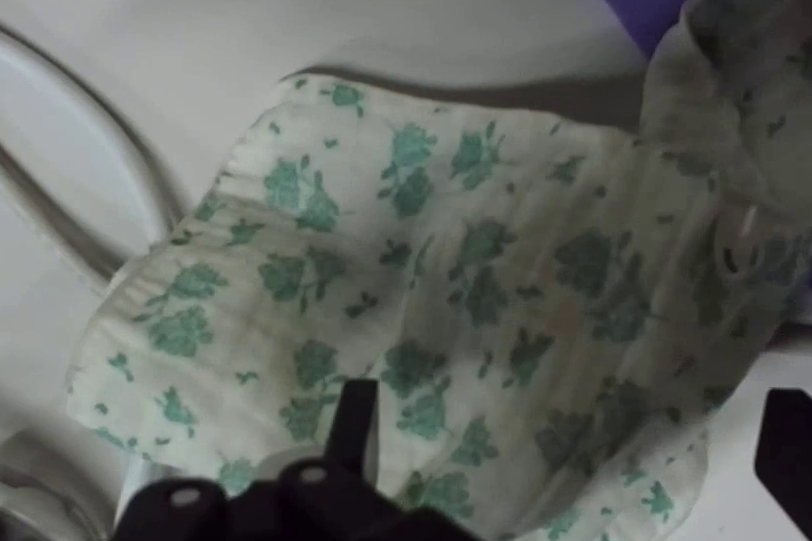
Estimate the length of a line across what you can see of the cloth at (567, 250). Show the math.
Real size ≈ 15.7 cm
Endpoints: (278, 91), (760, 356)
Apparent size = √((760 - 278)² + (356 - 91)²) = 550 px
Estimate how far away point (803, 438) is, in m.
0.143
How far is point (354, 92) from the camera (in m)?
0.204
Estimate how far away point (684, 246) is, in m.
0.154
